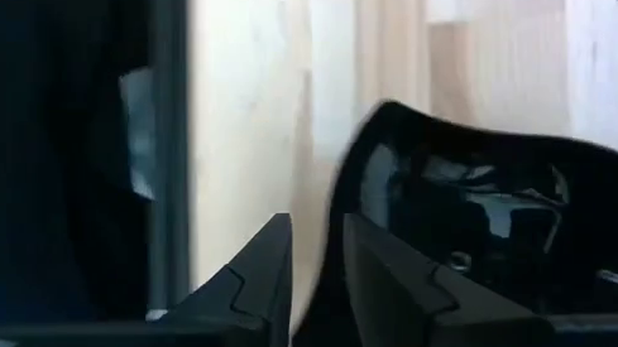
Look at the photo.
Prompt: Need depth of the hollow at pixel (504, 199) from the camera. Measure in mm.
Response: 129mm.

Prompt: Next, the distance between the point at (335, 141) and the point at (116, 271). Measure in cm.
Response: ~11.2cm

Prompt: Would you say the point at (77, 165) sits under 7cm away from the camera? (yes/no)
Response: No

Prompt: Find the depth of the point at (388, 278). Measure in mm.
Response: Roughly 77mm.

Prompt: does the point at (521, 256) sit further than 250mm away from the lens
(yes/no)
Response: No

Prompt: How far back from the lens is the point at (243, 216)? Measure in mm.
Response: About 166mm from the camera.

